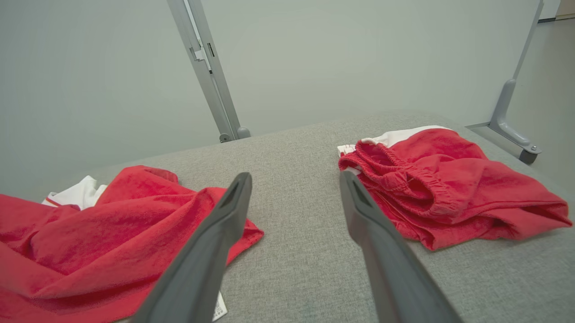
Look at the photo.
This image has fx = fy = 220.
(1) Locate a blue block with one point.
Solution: I can't answer that: there isn't a blue block in the photo.
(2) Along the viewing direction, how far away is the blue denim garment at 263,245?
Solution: I can't see the blue denim garment here.
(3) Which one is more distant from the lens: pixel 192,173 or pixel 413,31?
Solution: Pixel 413,31.
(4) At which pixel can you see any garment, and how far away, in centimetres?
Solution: 99,242, 20.2 cm
